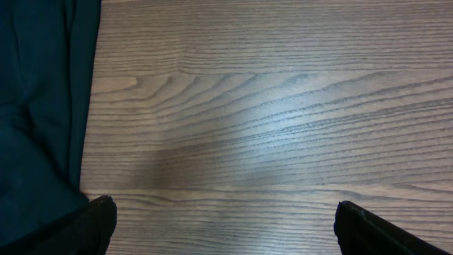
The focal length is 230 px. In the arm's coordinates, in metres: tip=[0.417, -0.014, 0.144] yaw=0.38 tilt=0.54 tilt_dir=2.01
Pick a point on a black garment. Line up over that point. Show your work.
Black garment: at (35, 106)
Going straight down, the gripper lands at: (230, 171)
Error right in the image: about -0.206 m
Error up in the image: about 0.065 m
Image right, in the arm's axes = (cos(yaw), sin(yaw)) = (cos(0.38), sin(0.38)) = (0.929, 0.371)
Image up, in the arm's axes = (-sin(yaw), cos(yaw)) = (-0.371, 0.929)
Move = error right * image right + error up * image up = -0.206 * (0.929, 0.371) + 0.065 * (-0.371, 0.929) = (-0.215, -0.016) m
New position = tip + move = (0.417, -0.014) + (-0.215, -0.016) = (0.202, -0.030) m
Distance to move = sqrt((-0.215)^2 + (-0.016)^2) = 0.216 m
Lined up to begin with (within 0.02 m)? 0.216 >= 0.02, so no
